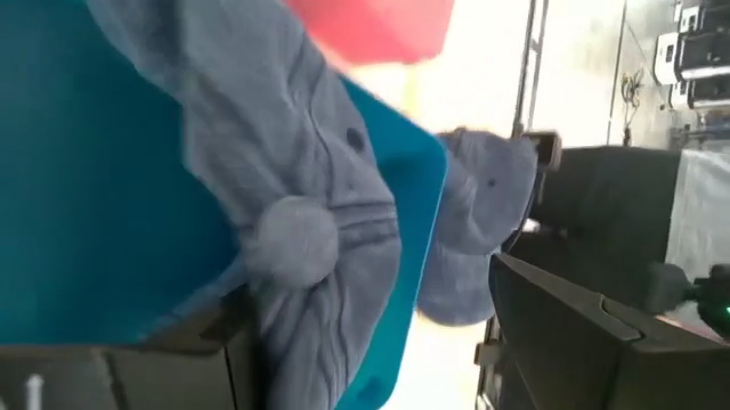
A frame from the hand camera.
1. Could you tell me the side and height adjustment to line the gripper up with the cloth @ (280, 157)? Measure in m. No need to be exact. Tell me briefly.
Move 0.03m left and 0.04m up to align with the cloth @ (280, 157).
